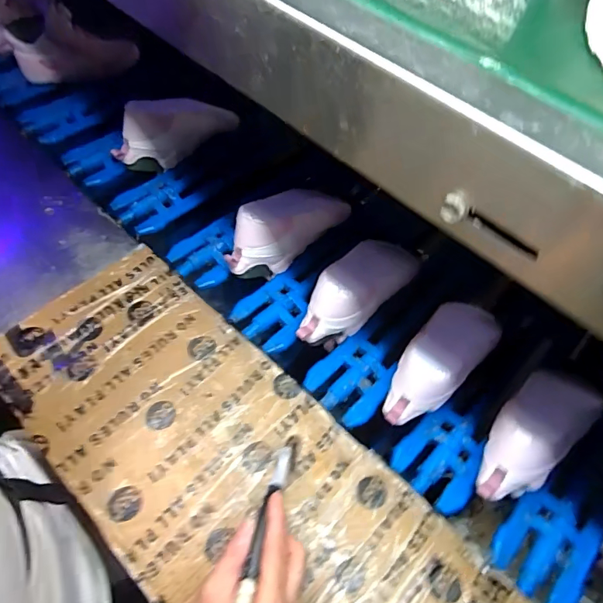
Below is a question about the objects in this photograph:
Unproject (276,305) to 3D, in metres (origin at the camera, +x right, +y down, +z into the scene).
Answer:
(-0.035, 0.006, 0.640)

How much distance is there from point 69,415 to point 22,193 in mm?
399

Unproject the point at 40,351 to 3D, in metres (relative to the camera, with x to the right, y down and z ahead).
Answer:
(-0.309, 0.059, 0.553)

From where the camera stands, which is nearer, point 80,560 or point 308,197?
point 80,560

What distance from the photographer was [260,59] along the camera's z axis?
0.32 meters

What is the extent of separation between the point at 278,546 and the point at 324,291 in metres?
0.28

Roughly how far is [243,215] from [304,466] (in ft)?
1.04

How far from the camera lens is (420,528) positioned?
47.5cm

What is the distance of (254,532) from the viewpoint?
40.1 cm

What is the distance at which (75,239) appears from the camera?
2.147 ft

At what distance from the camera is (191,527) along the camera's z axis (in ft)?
1.52

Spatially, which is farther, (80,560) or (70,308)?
(70,308)

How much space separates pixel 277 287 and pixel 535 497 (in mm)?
415

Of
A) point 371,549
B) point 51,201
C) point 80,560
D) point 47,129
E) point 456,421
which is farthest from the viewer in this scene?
point 47,129

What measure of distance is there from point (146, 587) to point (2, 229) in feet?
1.70

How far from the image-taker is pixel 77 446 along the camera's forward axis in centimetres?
49.6

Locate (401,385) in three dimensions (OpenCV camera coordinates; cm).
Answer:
(11.4, 9.6, 53.5)

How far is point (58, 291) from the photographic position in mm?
600

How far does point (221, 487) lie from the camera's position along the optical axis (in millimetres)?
484

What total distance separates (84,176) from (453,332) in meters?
0.62

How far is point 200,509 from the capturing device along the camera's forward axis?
1.544ft

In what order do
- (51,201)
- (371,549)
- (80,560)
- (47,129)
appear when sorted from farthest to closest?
(47,129) > (51,201) > (80,560) > (371,549)

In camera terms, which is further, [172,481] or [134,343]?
[134,343]
